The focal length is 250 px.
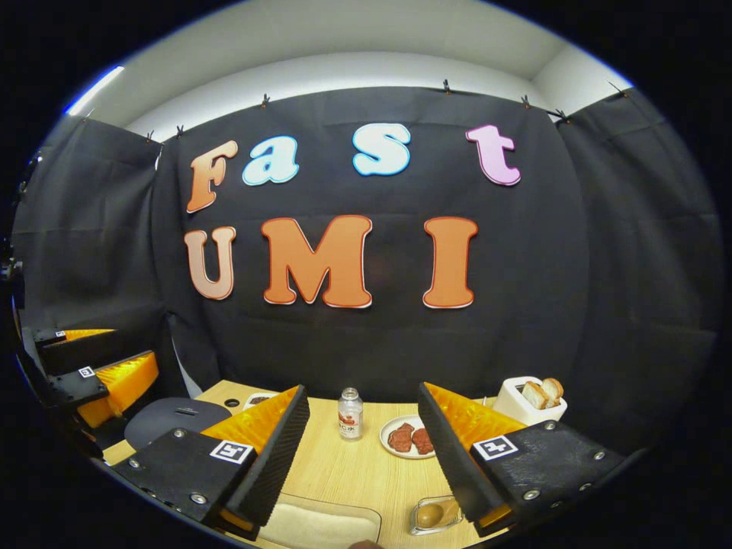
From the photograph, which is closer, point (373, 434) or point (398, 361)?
point (373, 434)

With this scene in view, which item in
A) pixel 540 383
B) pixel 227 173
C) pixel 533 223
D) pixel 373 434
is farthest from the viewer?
pixel 227 173

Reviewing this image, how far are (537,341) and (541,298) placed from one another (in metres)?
0.173

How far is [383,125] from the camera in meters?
0.685

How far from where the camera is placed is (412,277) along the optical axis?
27.60 inches

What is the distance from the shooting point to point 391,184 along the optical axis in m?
0.691

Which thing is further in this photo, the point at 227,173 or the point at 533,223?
the point at 227,173

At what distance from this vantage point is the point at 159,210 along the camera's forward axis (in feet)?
2.276

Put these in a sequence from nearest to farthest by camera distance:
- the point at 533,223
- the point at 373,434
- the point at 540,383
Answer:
the point at 540,383 < the point at 373,434 < the point at 533,223

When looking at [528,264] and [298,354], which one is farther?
[298,354]

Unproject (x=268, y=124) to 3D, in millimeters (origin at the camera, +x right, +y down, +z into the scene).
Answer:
(-369, -656, 716)

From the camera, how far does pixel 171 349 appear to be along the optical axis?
746 millimetres

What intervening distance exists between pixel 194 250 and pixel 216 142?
503mm

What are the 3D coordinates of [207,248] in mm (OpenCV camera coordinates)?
(-571, -108, 750)

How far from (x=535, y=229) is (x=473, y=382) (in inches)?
23.97

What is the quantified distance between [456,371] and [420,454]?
0.348 meters

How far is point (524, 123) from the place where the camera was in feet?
2.070

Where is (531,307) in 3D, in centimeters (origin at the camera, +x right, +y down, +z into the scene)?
(54.3, 11.9, 66.0)

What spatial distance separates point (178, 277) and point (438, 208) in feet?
3.158

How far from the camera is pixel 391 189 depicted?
0.691m

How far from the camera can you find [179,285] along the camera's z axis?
29.13 inches

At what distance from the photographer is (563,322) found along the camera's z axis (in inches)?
25.40

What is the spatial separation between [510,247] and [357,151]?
0.590 m
